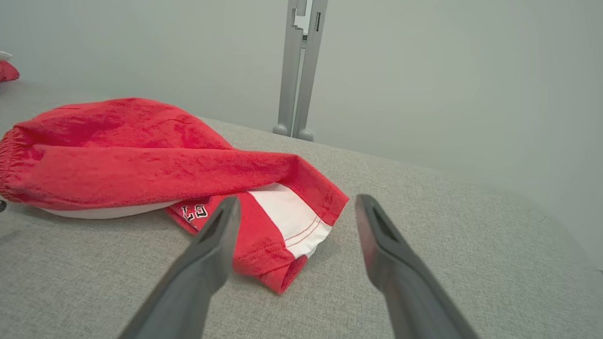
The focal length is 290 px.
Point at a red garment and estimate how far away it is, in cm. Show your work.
Position in the image: (113, 153)
Opposite edges: (15, 126), (326, 234)
Apparent size = sqrt((326 - 15)^2 + (234 - 126)^2) = 329 px
Actual size ≈ 28.9 cm
Distance = focal length * actual size / apparent size = 290 * 28.9 / 329 = 25.5 cm
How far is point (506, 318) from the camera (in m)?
0.237
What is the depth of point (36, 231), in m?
0.242
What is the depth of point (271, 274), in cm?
21.8
